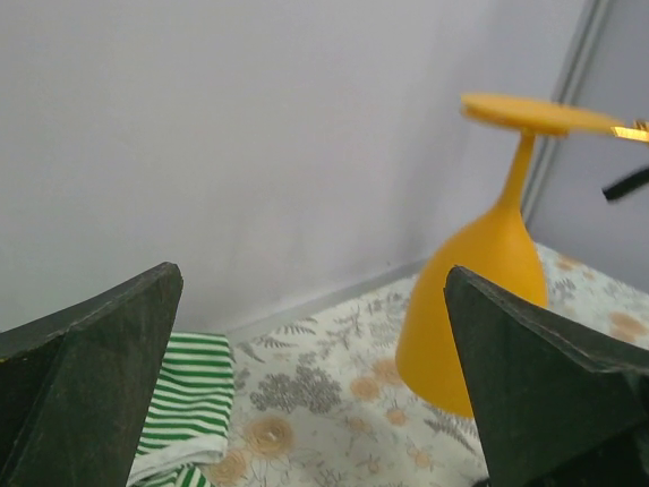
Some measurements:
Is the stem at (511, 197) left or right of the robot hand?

right

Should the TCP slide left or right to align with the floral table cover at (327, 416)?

right

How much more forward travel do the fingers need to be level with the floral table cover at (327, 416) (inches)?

1.3

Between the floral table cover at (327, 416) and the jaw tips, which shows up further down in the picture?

the floral table cover at (327, 416)

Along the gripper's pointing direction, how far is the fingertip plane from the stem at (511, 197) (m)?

0.077

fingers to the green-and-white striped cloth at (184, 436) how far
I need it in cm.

25.4

